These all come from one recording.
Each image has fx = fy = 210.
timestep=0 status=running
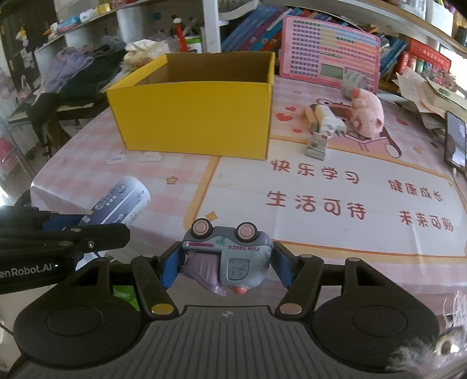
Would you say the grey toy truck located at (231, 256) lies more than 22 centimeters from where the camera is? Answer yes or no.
no
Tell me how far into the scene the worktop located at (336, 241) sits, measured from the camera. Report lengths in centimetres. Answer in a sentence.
It's 22.2 centimeters away.
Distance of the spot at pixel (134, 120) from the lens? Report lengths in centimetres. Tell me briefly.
Roughly 30.1 centimeters.
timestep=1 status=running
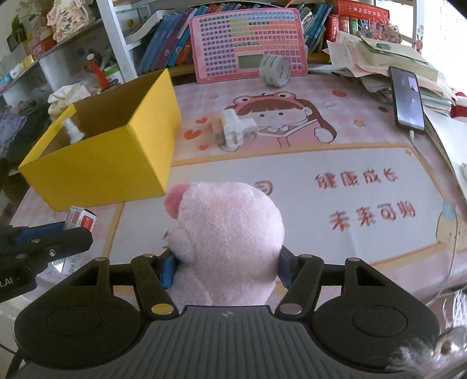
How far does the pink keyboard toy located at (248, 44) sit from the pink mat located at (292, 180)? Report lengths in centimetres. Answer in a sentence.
The distance is about 45.2 centimeters.
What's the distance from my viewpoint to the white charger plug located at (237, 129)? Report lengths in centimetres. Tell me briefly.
32.3 centimeters or so.
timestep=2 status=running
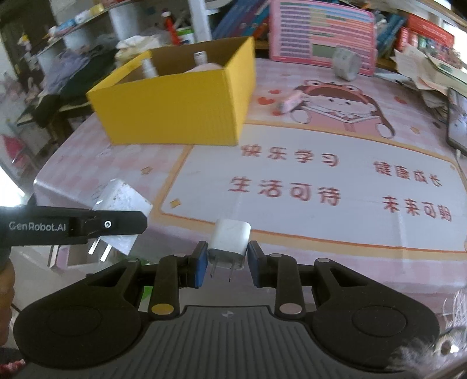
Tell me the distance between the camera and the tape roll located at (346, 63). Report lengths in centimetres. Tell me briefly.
Around 38.6 centimeters.
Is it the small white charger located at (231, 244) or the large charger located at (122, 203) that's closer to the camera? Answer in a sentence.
The small white charger is closer.
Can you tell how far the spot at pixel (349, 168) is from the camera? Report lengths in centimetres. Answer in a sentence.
Its depth is about 26.2 centimeters.
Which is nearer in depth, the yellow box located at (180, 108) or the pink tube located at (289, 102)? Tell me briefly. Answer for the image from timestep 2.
The yellow box, I think.
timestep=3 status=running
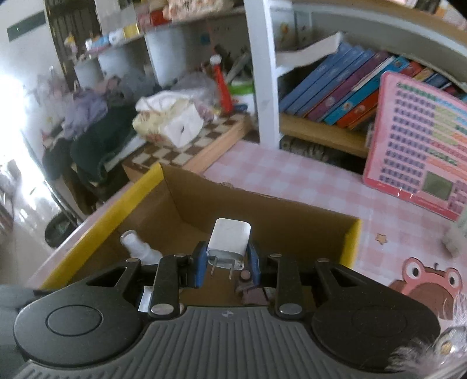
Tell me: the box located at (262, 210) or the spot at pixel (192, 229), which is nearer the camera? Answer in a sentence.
The box located at (262, 210) is closer to the camera.
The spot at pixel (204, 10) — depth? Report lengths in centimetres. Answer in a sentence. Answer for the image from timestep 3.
The depth is 31.8 centimeters.
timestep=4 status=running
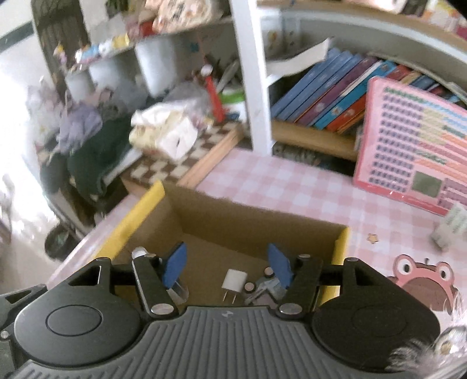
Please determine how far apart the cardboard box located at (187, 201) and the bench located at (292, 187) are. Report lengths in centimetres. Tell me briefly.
Estimated: 21.5 centimeters.
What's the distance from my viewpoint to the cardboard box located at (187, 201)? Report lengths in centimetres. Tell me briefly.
Somewhere near 28.1 centimeters.
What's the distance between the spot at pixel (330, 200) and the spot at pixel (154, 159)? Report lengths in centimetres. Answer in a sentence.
That's roughly 36.6 centimeters.
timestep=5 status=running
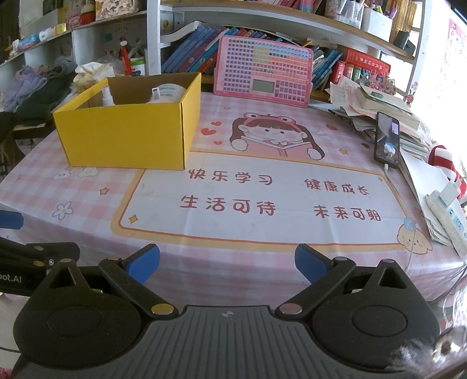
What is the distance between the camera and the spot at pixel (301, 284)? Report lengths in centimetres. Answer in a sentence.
I'd estimate 24.2 centimeters.
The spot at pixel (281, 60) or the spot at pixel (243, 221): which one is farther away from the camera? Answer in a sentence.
The spot at pixel (281, 60) is further.
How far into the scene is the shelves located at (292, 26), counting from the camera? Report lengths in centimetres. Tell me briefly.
About 66.3 centimeters from the camera.
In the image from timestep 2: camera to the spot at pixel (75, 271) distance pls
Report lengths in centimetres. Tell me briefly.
About 89.3 centimeters.
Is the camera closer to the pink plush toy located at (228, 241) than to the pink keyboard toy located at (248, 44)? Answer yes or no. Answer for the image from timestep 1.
yes
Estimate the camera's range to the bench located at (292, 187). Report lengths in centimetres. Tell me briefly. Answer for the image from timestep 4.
About 40.2 centimeters.
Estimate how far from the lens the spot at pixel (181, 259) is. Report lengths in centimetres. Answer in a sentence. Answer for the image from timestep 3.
The camera is 9.4 centimeters from the spot at pixel (181, 259).
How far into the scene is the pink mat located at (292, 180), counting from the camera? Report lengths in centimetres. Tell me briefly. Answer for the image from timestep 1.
28.1 centimeters or so.
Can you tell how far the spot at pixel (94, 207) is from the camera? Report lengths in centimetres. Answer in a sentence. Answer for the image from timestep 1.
I'd say 30.8 centimeters.
